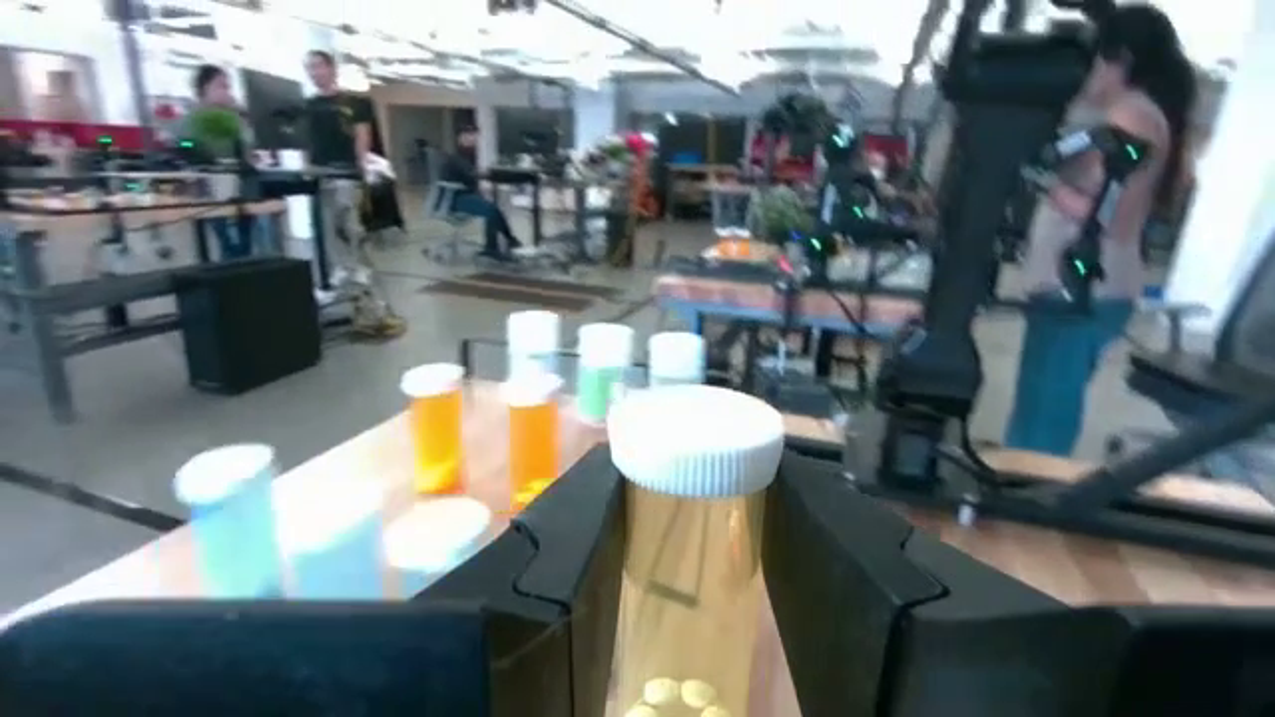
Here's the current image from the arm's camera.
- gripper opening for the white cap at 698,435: 25 millimeters
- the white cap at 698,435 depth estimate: 90 millimeters
